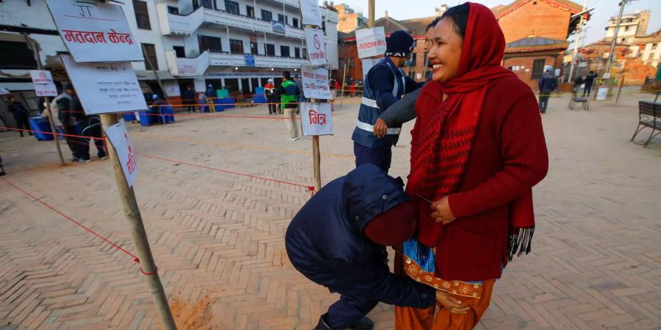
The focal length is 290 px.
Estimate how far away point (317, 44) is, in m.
2.86
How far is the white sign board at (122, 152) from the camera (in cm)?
151.4
